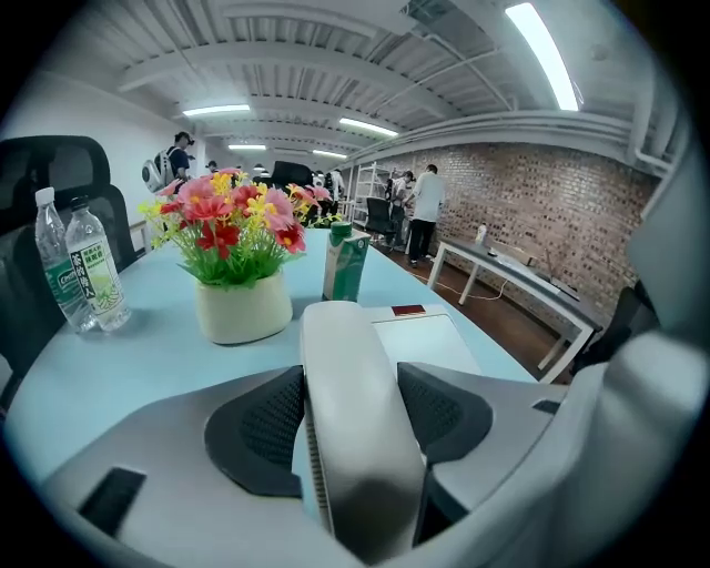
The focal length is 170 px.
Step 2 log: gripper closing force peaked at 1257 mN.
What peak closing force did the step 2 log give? The step 2 log gave a peak closing force of 1257 mN.
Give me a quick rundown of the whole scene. It's an indoor workspace with a light blue table up close, holding potted flowers, drinks and a pale object between the gripper jaws. Several people stand in the background near office chairs and shelving. A brick wall and a long desk run along the right.
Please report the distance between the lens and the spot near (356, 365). 3.7 in
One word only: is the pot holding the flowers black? White
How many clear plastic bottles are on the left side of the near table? Two bottles
